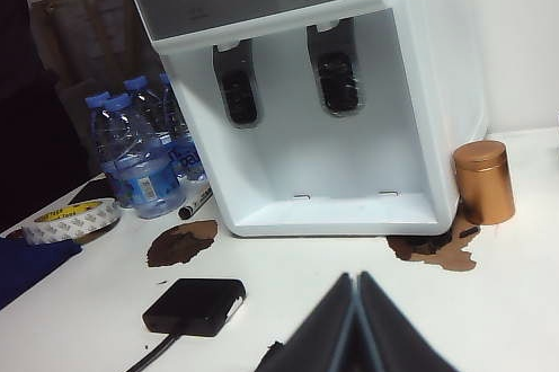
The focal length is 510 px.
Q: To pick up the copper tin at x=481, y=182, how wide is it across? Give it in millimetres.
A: ~44 millimetres
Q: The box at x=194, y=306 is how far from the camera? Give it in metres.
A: ~0.421 metres
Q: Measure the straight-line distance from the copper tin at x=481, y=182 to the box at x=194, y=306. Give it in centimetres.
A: ~26.4 centimetres
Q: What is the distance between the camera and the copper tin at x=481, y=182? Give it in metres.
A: ~0.447 metres
